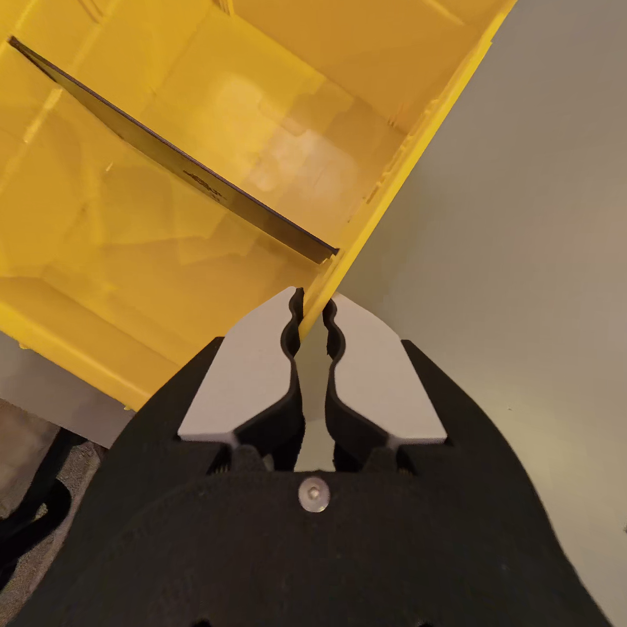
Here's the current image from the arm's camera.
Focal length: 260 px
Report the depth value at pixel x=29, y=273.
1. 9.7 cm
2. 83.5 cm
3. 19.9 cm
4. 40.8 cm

3

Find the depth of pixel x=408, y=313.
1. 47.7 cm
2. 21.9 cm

2

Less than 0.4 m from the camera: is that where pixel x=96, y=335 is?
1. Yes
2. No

1

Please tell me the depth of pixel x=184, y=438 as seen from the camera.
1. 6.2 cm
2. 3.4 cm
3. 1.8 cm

1

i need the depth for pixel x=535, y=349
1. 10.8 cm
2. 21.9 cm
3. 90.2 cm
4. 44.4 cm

2

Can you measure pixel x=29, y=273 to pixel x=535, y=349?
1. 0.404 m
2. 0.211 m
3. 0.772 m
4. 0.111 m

1

